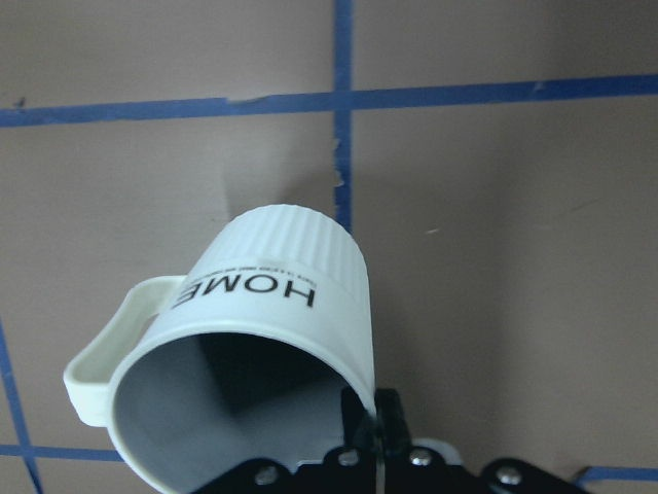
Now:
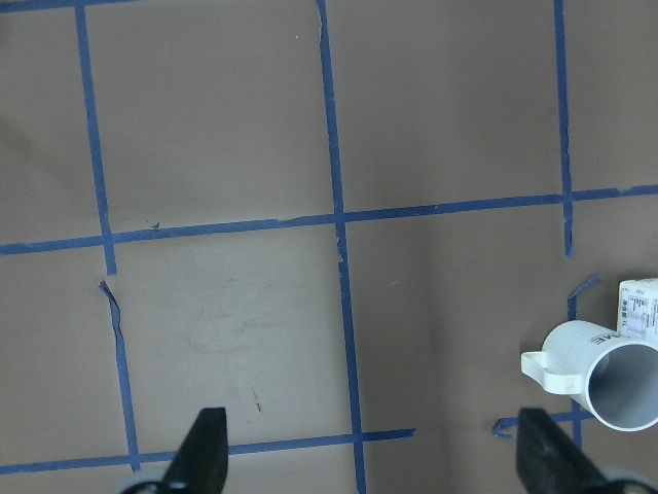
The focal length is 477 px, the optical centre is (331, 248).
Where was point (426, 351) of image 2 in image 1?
[482, 350]
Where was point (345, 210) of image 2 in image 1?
[356, 86]
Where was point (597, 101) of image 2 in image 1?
out of view
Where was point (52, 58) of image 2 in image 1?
out of view
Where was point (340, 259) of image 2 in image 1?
[339, 181]
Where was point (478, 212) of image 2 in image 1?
[627, 102]
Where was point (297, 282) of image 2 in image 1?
hidden
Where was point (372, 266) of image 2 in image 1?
[399, 197]
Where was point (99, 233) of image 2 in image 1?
out of view
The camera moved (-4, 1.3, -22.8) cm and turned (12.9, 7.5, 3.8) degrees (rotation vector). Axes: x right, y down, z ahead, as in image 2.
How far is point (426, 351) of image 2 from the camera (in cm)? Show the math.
Match in image 1: (482, 350)
Lens distortion: small
With the camera's turn undone = (482, 350) rotated by (-12.9, -7.5, -3.8) degrees = (434, 455)
Shift in y = 455 − 351 = 104 px
Pixels from centre = 455 − 248 = 207 px
Depth = (focal length × move down − pixels from centre × move ahead) / shift = (477 × 1.3 − 207 × (-22.8)) / 104 = (620.1 − (-4719.6)) / 104 = 5339.7 / 104 = 51.3 cm
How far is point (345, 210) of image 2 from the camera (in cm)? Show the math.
Match in image 1: (356, 86)
Lens distortion: small
With the camera's turn undone = (356, 86) rotated by (-12.9, -7.5, -3.8) degrees = (287, 200)
Shift in x = 287 − 345 = -58 px
Pixels from centre = 287 − 331 = -44 px
Depth = (focal length × move right − pixels from centre × move ahead) / shift = (477 × (-4) − (-44) × (-22.8)) / (-58) = (-1908 − 1003.2) / (-58) = -2911.2 / (-58) = 50.2 cm
